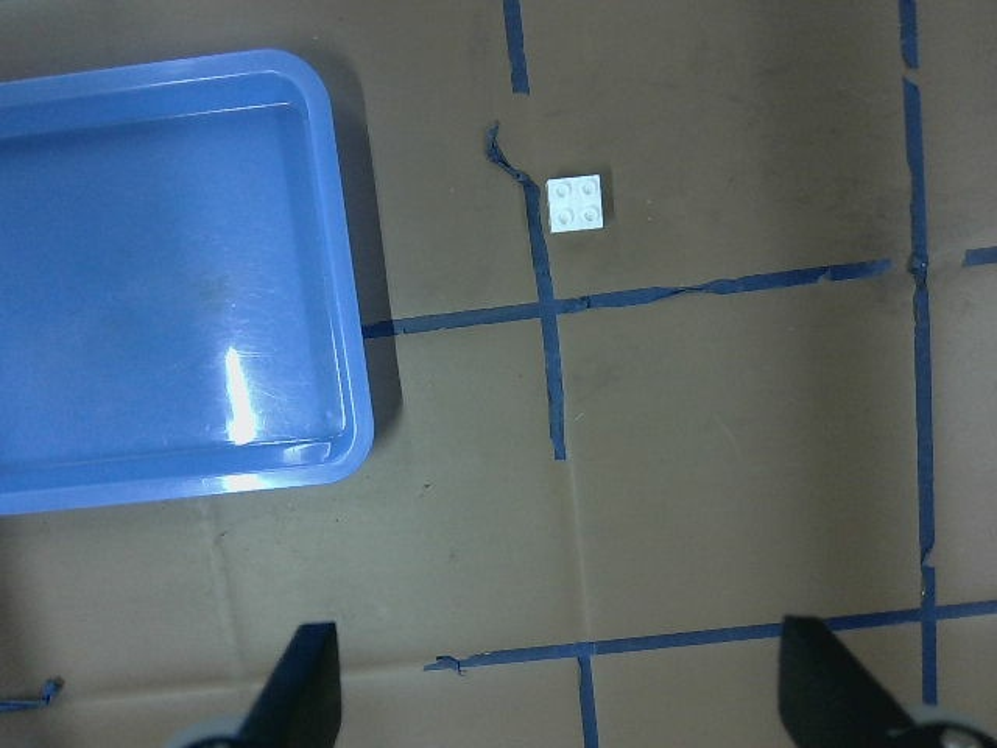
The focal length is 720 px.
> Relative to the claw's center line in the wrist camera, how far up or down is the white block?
A correction of 13.2 cm up.
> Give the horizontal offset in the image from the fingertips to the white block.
Estimate: 3.0 cm to the right.
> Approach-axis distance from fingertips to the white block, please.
29.2 cm ahead.
